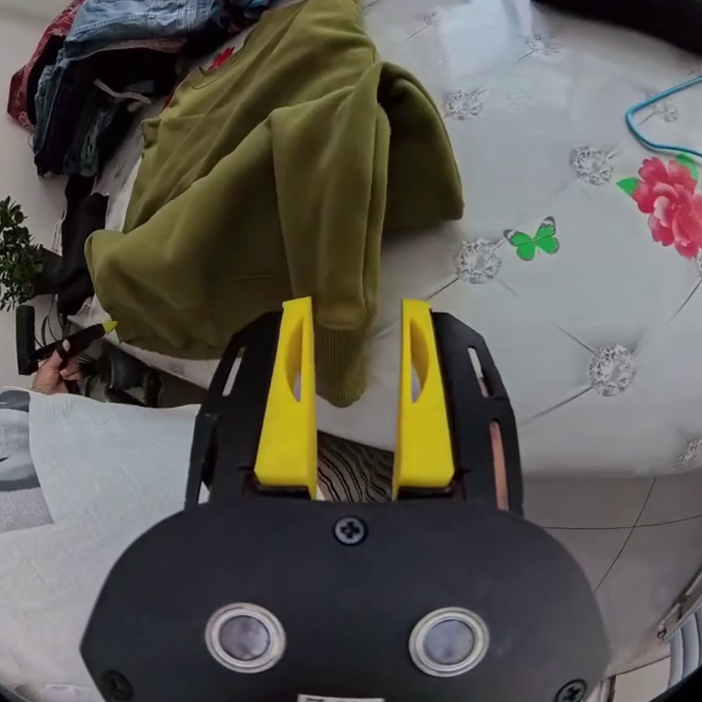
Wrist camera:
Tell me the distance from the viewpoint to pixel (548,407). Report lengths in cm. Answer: Around 16.1 cm
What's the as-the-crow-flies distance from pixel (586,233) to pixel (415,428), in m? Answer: Around 0.181 m
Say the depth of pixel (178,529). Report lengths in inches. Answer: Around 1.8 in
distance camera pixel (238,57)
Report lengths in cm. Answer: Around 28.3 cm
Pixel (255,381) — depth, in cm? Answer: Around 8.3 cm
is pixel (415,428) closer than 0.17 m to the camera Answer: Yes
